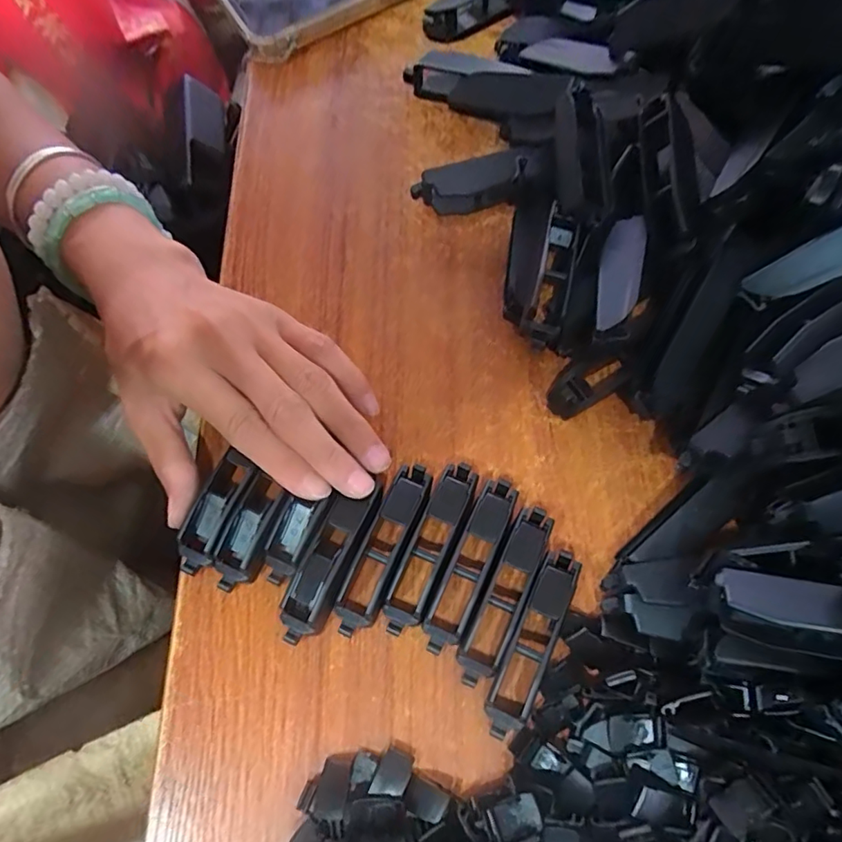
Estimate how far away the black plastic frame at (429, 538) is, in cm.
23.0
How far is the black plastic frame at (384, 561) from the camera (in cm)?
23.1
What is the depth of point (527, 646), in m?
0.209
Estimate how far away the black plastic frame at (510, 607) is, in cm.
22.4
